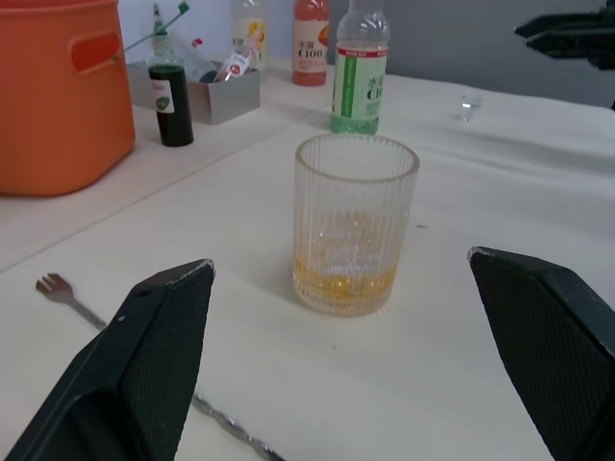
1. how about the spot at pixel (324, 203), is it farther than 30cm from the camera
No
2. As seen in the photo, which lies farther from the camera: the spot at pixel (148, 284) or the spot at pixel (458, 138)?
The spot at pixel (458, 138)
3. am i right that the spot at pixel (32, 224) is further from camera than the spot at pixel (327, 263)
Yes
4. Work out how far the spot at pixel (166, 314) is from the camera's viewpoint.
7.2cm
